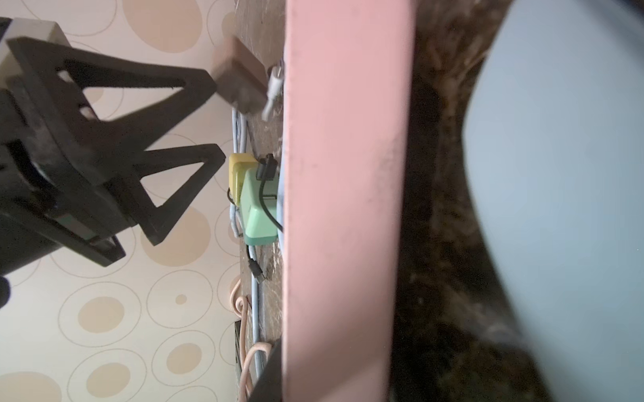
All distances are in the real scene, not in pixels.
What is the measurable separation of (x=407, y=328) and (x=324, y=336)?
0.04 m

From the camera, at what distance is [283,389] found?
0.07m

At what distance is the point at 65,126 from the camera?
4.39 inches

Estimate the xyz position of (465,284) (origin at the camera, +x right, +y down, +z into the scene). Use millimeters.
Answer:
(37, 20, 67)

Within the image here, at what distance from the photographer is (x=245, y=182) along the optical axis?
0.21m

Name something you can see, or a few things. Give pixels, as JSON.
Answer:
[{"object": "pink power strip", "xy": [348, 192]}]

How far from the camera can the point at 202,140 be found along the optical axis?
47.8 centimetres

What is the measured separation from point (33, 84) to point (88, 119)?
0.81 inches

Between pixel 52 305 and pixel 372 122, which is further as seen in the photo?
pixel 52 305

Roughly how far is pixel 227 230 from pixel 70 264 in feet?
0.76

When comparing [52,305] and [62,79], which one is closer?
[62,79]

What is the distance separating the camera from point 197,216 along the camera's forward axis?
19.53 inches

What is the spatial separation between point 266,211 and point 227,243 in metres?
0.38

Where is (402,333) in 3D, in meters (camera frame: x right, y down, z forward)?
(0.028, 0.042, 0.090)

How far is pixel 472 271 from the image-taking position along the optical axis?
0.211ft

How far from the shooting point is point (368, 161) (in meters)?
0.06

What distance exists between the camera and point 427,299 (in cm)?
7.9

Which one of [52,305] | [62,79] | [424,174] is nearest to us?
[424,174]
